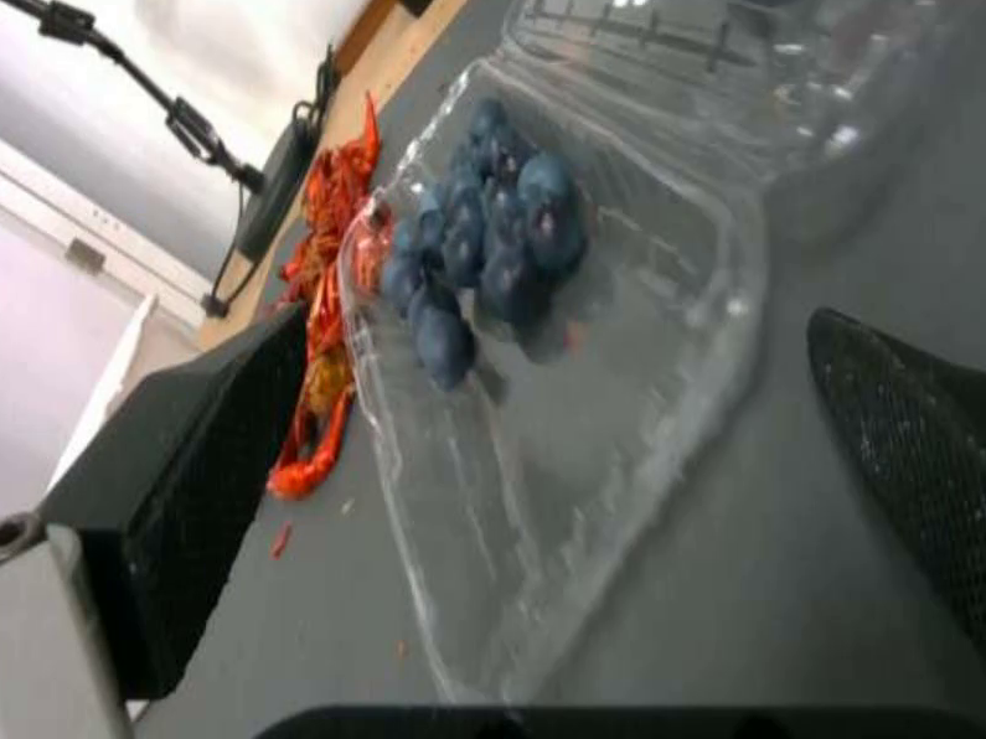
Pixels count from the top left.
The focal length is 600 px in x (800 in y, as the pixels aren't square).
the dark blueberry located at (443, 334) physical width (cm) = 2.1
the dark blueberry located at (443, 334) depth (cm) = 22.4
